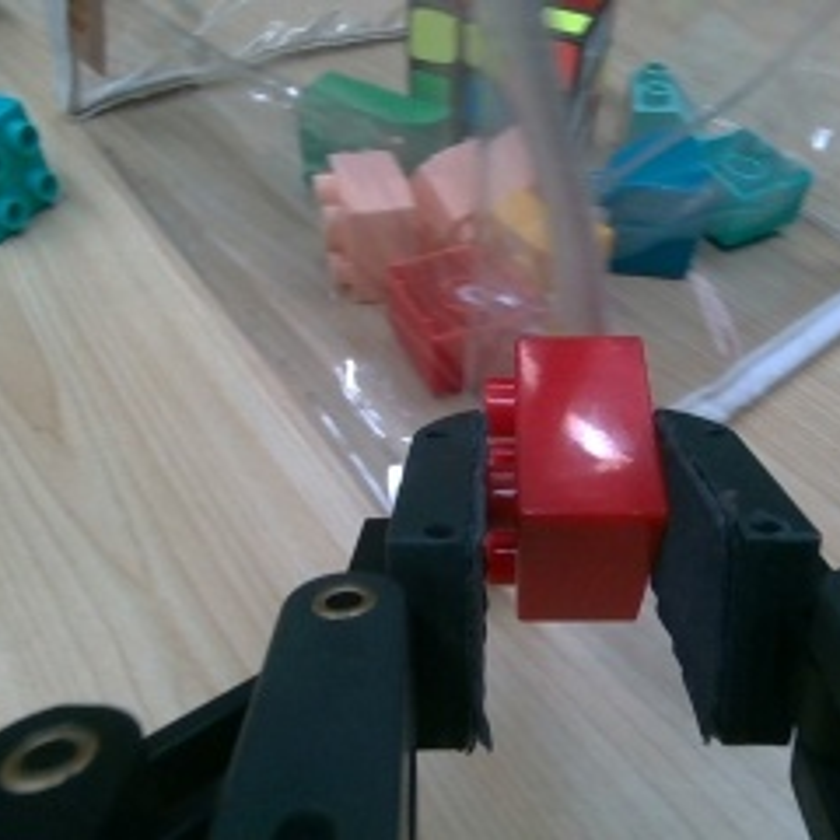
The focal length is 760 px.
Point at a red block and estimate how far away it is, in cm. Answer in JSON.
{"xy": [575, 495], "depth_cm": 9.3}
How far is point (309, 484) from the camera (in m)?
0.18
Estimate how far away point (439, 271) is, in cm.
20.1
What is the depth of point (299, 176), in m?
0.27
